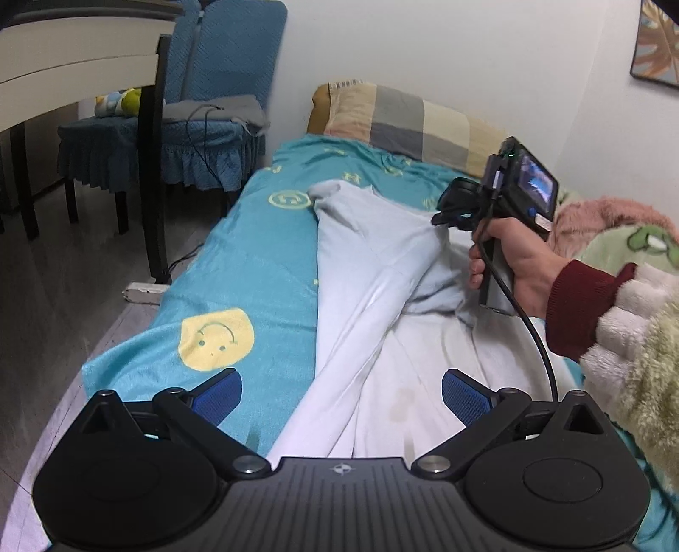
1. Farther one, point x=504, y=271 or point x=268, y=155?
Point x=268, y=155
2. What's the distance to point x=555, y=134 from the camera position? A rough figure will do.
1094 millimetres
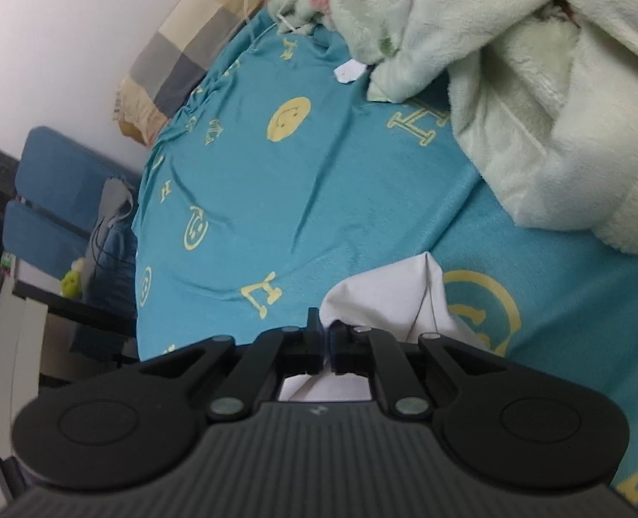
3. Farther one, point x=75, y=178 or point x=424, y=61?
Point x=75, y=178
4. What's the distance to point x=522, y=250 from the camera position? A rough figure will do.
161 millimetres
